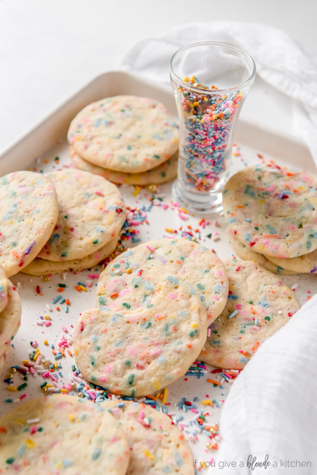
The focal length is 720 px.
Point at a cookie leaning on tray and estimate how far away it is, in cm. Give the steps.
Pixel: (125, 140)
Endpoints: (69, 129), (177, 149)
Span in the image = sqrt((177 - 69)**2 + (149 - 129)**2) = 110 px
Physical span ~ 7.2 cm
Distance = focal length * physical span / span in the image = 720 * 7.2 / 110 = 47.1 cm
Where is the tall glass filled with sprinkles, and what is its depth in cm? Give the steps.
Pixel: (208, 118)
Endpoints: (198, 211), (215, 42)
Span in the image = sqrt((215 - 198)**2 + (211 - 42)**2) = 170 px
Physical span ~ 10.3 cm
Distance = focal length * physical span / span in the image = 720 * 10.3 / 170 = 43.6 cm
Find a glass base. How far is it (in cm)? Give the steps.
Pixel: (197, 200)
Endpoints: (172, 192), (222, 206)
Span in the image = sqrt((222 - 172)**2 + (206 - 192)**2) = 52 px
Physical span ~ 3.3 cm
Distance = focal length * physical span / span in the image = 720 * 3.3 / 52 = 45.7 cm
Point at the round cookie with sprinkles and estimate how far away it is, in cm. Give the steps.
Pixel: (142, 339)
Endpoints: (80, 370), (204, 308)
Span in the image = sqrt((204 - 80)**2 + (370 - 308)**2) = 139 px
Physical span ~ 7.2 cm
Distance = focal length * physical span / span in the image = 720 * 7.2 / 139 = 37.3 cm
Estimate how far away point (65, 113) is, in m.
0.498
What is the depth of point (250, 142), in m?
0.500
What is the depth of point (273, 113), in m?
0.545
